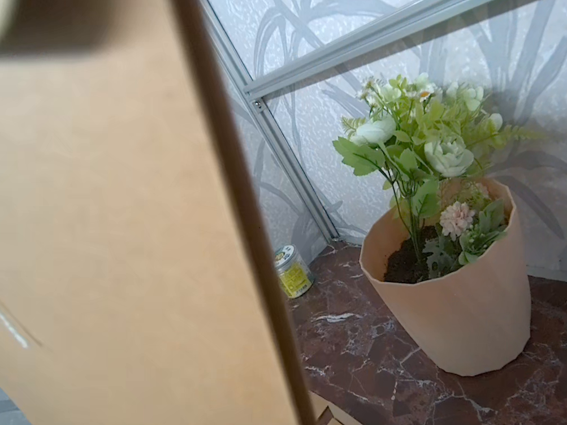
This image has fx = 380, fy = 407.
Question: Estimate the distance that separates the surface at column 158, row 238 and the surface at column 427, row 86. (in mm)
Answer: 452 millimetres.

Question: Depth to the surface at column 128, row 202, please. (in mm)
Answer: 67 millimetres.

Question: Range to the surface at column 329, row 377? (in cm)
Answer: 61.0 centimetres.

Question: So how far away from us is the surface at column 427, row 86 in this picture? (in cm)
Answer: 44.8 centimetres.

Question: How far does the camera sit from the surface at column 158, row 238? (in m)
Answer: 0.068 metres.

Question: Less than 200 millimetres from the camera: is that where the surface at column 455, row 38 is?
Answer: No.

